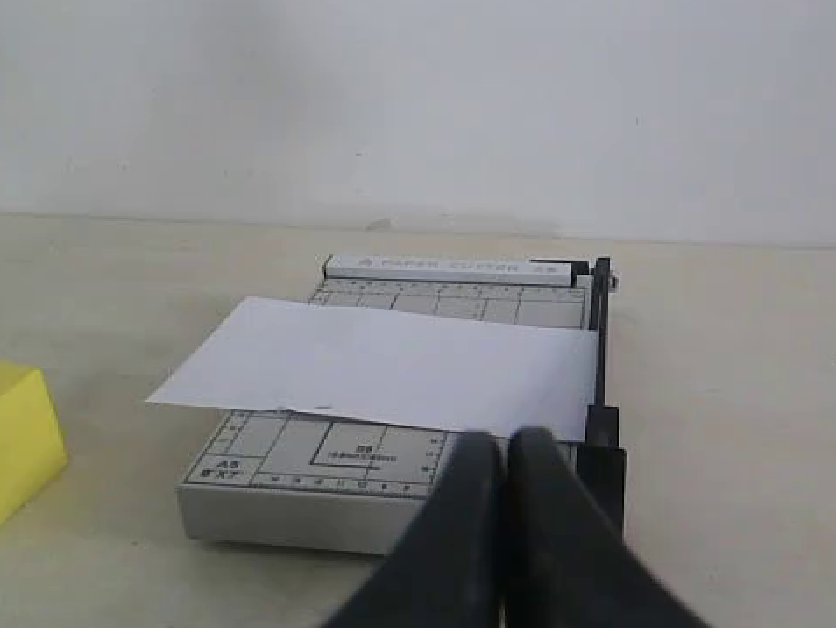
### The paper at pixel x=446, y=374, relative to the gripper: left side or right side?
My answer: left.

### Estimate the straight-line distance from the gripper tips to the cube. Report lengths in metres. Round it.
Distance is 0.39 m.

### How far is it, along the gripper's heading, from the fingertips to the paper (metres)? Round it.
The paper: 0.31 m.

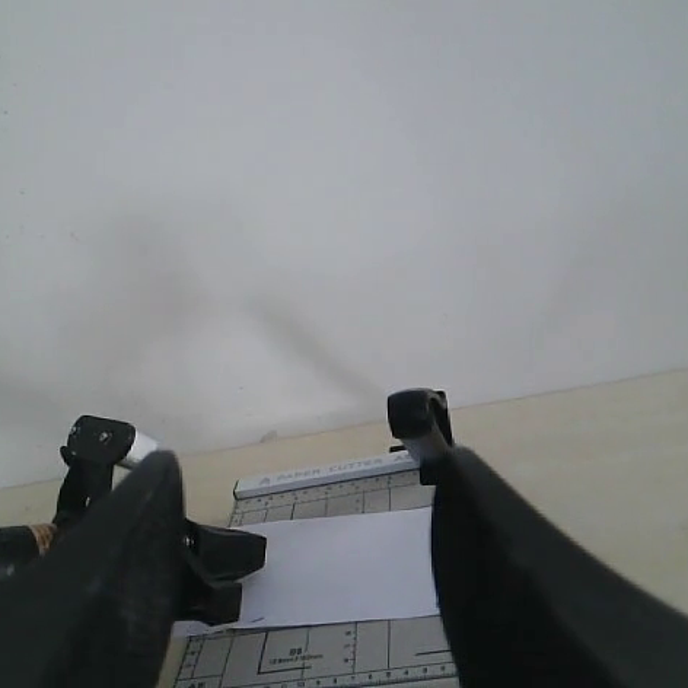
### The paper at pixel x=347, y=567, relative to the gripper: left side or right side?
My answer: right.

### How far is it, along the gripper's heading, from the fingertips to the paper (metres)? Round it.
The paper: 0.30 m.

